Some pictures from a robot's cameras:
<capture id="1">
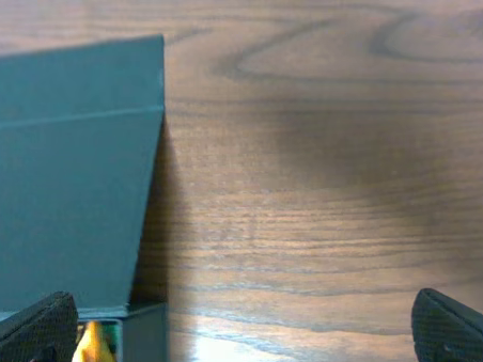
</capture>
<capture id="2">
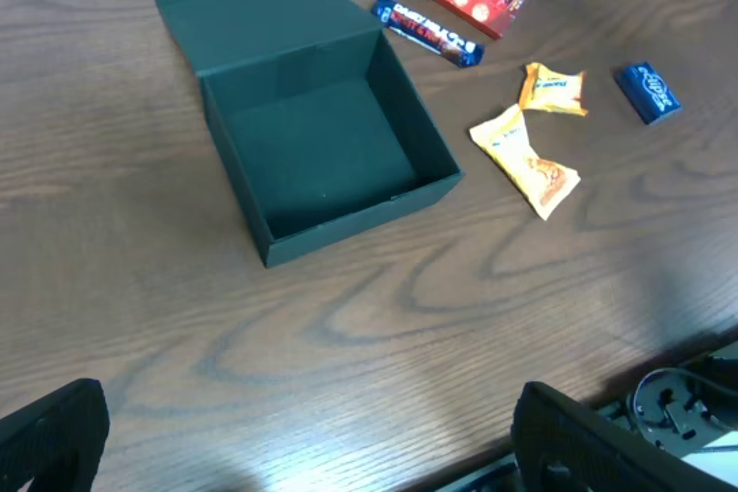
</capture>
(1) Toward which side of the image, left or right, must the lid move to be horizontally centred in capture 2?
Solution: right
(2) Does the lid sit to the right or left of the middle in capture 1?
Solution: left
